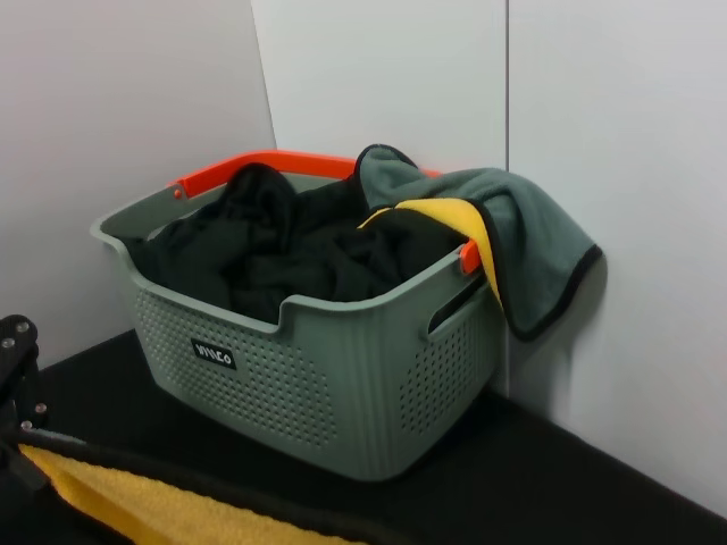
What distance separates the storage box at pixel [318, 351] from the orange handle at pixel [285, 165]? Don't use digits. fifteen inches
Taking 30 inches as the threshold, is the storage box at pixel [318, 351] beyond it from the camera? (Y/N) N
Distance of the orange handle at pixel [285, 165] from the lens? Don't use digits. thirty-four inches
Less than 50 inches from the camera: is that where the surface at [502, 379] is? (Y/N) Y
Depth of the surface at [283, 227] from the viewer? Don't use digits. thirty-one inches
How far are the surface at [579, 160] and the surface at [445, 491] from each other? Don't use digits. twelve inches
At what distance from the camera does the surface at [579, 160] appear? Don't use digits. twenty-three inches
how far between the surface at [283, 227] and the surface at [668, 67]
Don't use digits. seventeen inches
